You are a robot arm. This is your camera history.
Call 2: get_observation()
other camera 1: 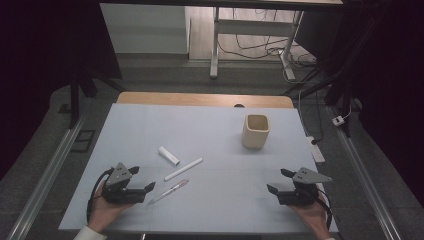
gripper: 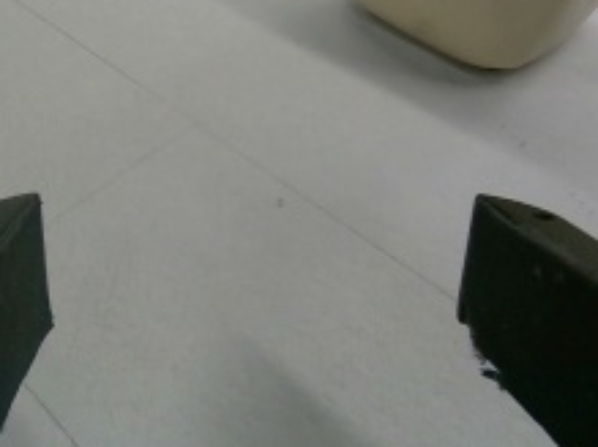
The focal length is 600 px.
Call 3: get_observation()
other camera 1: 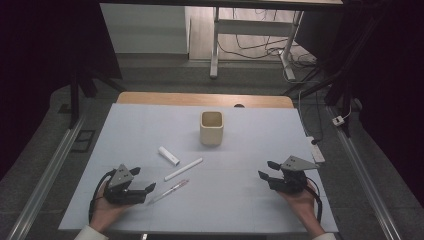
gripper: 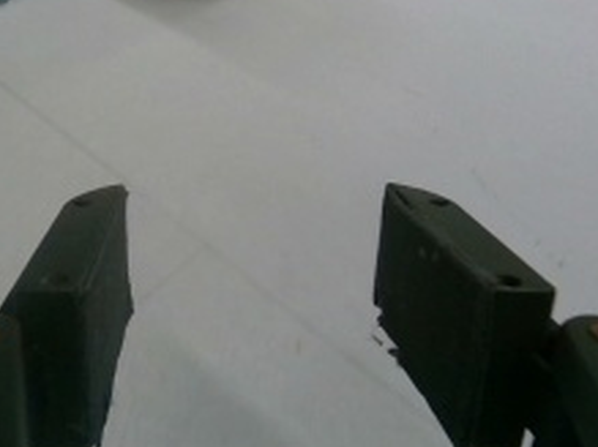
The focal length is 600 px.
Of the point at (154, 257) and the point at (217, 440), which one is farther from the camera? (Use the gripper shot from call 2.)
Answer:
the point at (154, 257)
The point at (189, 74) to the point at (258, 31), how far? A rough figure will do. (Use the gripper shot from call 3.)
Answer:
0.04 m
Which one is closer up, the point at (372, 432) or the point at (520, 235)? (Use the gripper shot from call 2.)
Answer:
the point at (520, 235)
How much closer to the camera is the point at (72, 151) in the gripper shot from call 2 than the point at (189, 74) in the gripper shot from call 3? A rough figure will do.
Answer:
0.05 m
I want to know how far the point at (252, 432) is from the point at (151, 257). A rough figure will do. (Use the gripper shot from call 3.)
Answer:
0.06 m
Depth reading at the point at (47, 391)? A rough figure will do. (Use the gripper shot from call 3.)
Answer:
0.07 m
